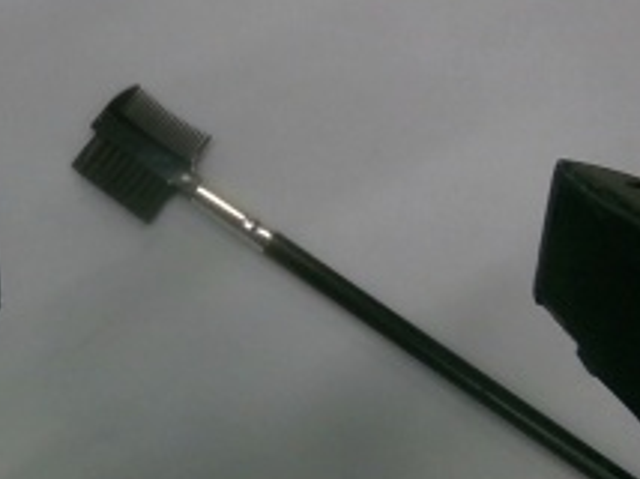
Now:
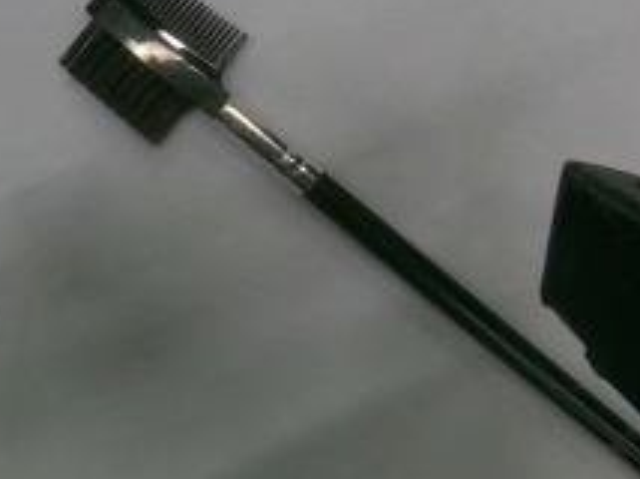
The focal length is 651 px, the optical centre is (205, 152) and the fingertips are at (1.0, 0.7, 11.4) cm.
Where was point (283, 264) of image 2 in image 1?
[256, 312]
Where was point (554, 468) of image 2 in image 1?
out of view
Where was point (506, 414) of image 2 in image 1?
[476, 441]
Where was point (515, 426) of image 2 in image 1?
[484, 453]
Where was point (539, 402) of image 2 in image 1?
[509, 432]
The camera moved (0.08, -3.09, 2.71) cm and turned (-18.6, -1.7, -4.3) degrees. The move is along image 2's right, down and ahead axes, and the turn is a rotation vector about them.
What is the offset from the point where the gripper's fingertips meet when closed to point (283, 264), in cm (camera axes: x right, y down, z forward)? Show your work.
In image 1: (256, 312)
Lens distortion: small
Without the rotation = (256, 312) rotated by (18.6, 1.7, 4.3) degrees = (270, 102)
Parallax in y = 102 − 264 = -162 px
Pixels from centre = 102 − 152 = -50 px
Depth = (focal length × move down − pixels from centre × move ahead) / parallax = (651 × (-3.09) − (-50) × 2.71) / (-162) = (-2011.59 − (-135.5)) / (-162) = -1876.09 / (-162) = 11.6 cm
Right of the camera = (x − centre x) × depth / focal length = (283 − 205) × 11.6 / 651 = 1.4 cm
Down from the camera = (y − centre y) × depth / focal length = (264 − 152) × 11.6 / 651 = 2.0 cm
Offset = (right, down, depth) − fingertips = (1.4, 2.0, 11.6) − (1.0, 0.7, 11.4) = (0.4, 1.3, 0.2) cm
Between the fingers? maybe
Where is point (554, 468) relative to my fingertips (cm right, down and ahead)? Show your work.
In image 1: out of view, so can't triangulate
Depth by eye ≈ 11.9 cm
Right of the camera = (x − centre x) × depth / focal length = (554 − 205) × 11.9 / 651 = 6.4 cm
Down from the camera = (y − centre y) × depth / focal length = (468 − 152) × 11.9 / 651 = 5.8 cm
Offset = (right, down, depth) − fingertips = (6.4, 5.8, 11.9) − (1.0, 0.7, 11.4) = (5.4, 5.1, 0.5) cm
Between the fingers? no
